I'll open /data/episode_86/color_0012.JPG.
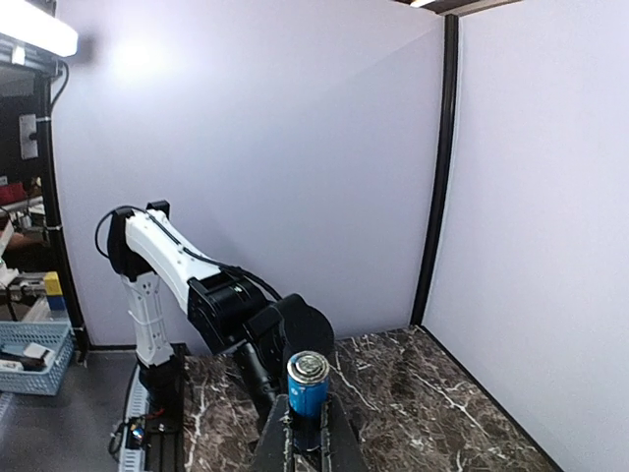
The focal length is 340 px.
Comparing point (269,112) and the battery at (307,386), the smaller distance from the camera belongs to the battery at (307,386).
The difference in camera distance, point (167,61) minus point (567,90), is 5.6 inches.
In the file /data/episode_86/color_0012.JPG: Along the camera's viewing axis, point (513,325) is 26.2 inches out.
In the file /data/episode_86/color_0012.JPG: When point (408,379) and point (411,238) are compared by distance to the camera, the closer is point (408,379).
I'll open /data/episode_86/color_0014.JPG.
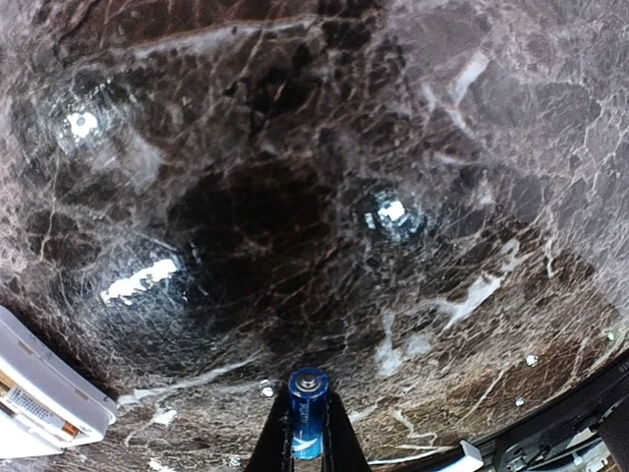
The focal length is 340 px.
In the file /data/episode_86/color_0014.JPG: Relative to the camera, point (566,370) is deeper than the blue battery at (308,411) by 1.2 inches.
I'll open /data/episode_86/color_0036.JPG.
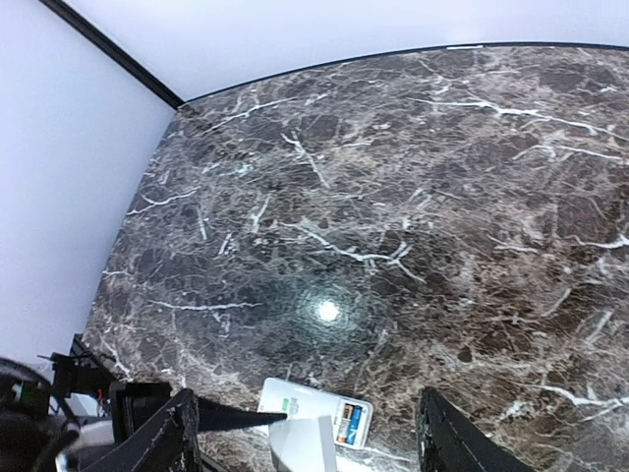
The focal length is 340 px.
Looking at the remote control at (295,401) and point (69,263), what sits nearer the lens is the remote control at (295,401).
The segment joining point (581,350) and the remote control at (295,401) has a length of 12.4 inches.
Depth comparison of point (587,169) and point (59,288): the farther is point (59,288).
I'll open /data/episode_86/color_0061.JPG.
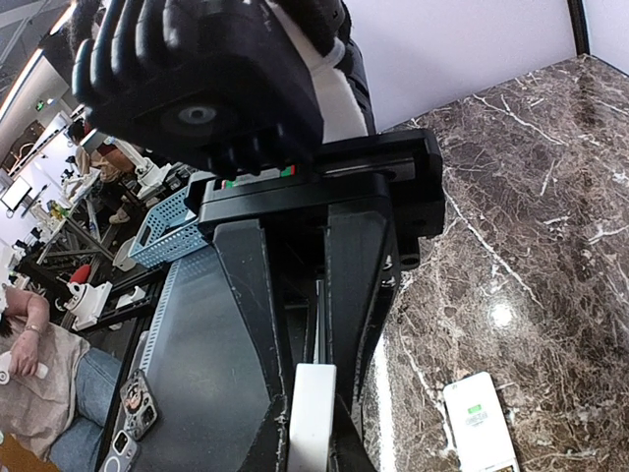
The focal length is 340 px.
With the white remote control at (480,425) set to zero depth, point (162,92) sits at -8.8 inches.
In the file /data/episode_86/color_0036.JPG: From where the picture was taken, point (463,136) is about 15.6 inches away.
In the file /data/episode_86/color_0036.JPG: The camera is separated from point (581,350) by 9.4 inches.
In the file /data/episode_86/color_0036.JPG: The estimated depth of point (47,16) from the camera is 21.7 inches.
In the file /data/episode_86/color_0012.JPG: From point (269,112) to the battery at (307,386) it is 28.6 inches.
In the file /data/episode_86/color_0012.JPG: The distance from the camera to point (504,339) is 27.2 inches.
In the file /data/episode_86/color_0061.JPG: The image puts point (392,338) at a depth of 16.2 inches.
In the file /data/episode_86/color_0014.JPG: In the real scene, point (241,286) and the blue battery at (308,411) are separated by 1.6 inches, point to point.
